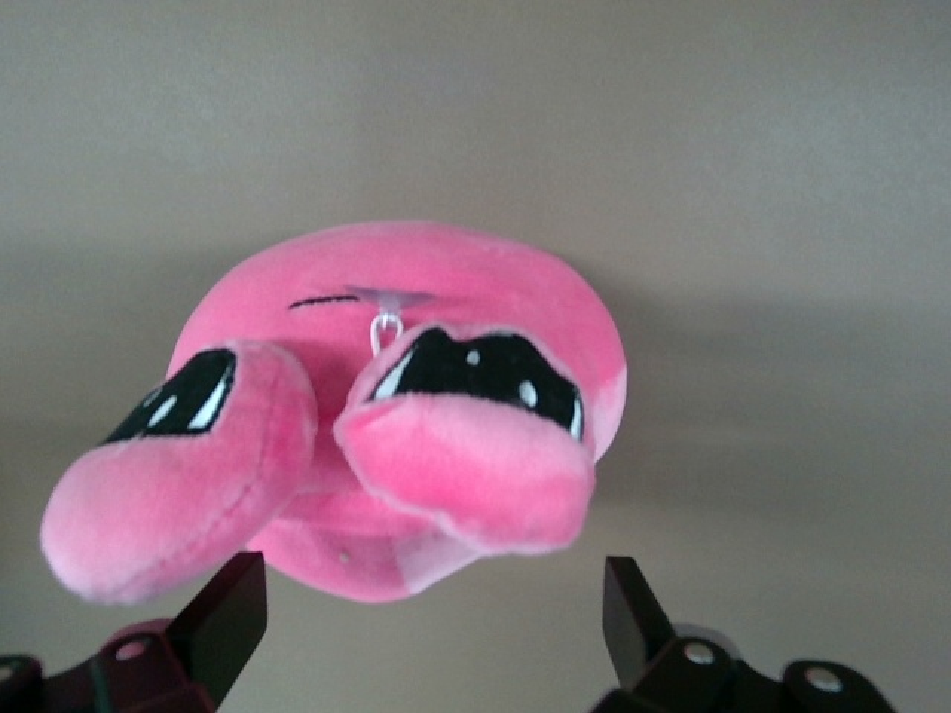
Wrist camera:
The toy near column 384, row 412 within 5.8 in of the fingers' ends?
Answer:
Yep.
